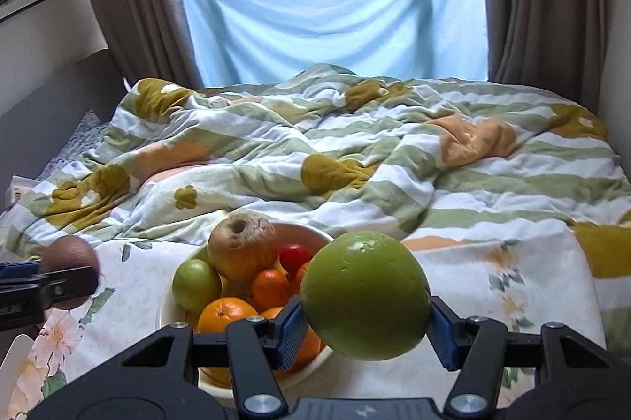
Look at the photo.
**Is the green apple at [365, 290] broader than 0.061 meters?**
no

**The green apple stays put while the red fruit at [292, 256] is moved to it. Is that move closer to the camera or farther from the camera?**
closer

